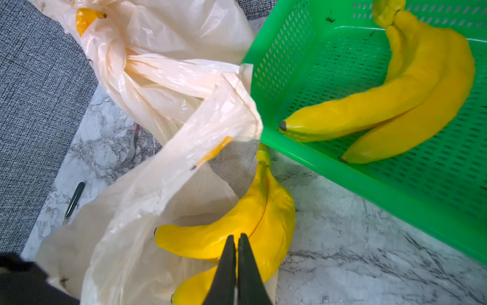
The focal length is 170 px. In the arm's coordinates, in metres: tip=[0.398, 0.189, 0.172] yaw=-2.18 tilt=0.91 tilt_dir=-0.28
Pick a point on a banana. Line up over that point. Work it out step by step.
Banana: at (237, 224)
Going straight down, the gripper lands at: (274, 234)
Offset right in the image ≈ -0.035 m
Offset up in the image ≈ 0.008 m
Image right, in the arm's axes = (cos(yaw), sin(yaw)) = (cos(-2.18), sin(-2.18)) = (-0.572, -0.820)
Image up, in the arm's axes = (-sin(yaw), cos(yaw)) = (0.820, -0.572)
Move = offset right · image right + offset up · image up = -0.035 · (-0.572, -0.820) + 0.008 · (0.820, -0.572) = (0.027, 0.024) m
New position = tip + move = (0.398, 0.189) + (0.027, 0.024) = (0.425, 0.213) m
Distance to move = √(0.027² + 0.024²) = 0.036 m
Lined up before the move (within 0.02 m)? 0.036 ≥ 0.02, so no
